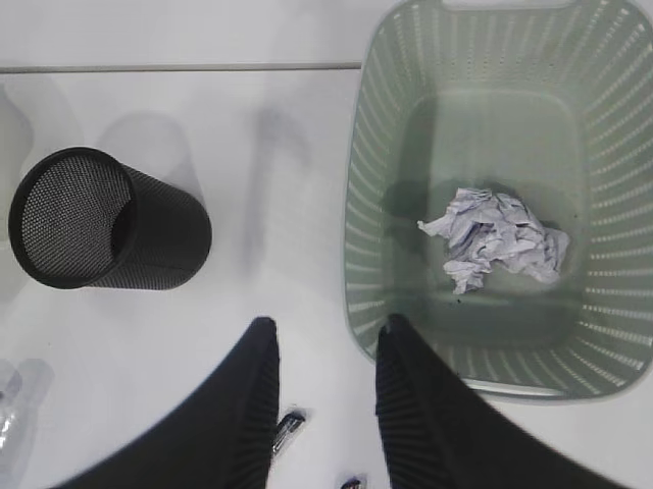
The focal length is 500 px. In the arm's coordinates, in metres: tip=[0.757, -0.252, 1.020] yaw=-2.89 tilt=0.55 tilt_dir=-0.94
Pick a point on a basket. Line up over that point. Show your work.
Basket: pixel (526, 102)
Spot straight below the gripper: (390, 289)
Offset right in the image ≈ 0.093 m
Offset up in the image ≈ 0.126 m
Image right, in the arm's axes = (cos(yaw), sin(yaw)) = (cos(-2.89), sin(-2.89)) = (-0.969, -0.249)
Image up, in the arm's axes = (-sin(yaw), cos(yaw)) = (0.249, -0.969)
Move = offset right × image right + offset up × image up = 0.093 × (-0.969, -0.249) + 0.126 × (0.249, -0.969) = (-0.059, -0.145) m
New position = tip + move = (0.757, -0.252) + (-0.059, -0.145) = (0.698, -0.397) m
Distance to move = √((-0.059)² + (-0.145)²) = 0.157 m
Lined up before moving (within 0.02 m)? 0.157 ≥ 0.02, so no
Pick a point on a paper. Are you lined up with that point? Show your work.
Paper: pixel (488, 228)
Spot straight below the gripper: (390, 289)
Offset right in the image ≈ 0.061 m
Offset up in the image ≈ 0.037 m
Image right, in the arm's axes = (cos(yaw), sin(yaw)) = (cos(-2.89), sin(-2.89)) = (-0.969, -0.249)
Image up, in the arm's axes = (-sin(yaw), cos(yaw)) = (0.249, -0.969)
Move = offset right × image right + offset up × image up = 0.061 × (-0.969, -0.249) + 0.037 × (0.249, -0.969) = (-0.050, -0.051) m
New position = tip + move = (0.757, -0.252) + (-0.050, -0.051) = (0.707, -0.303) m
Distance to move = √((-0.050)² + (-0.051)²) = 0.071 m
Lined up (within 0.02 m)? 0.071 ≥ 0.02, so no
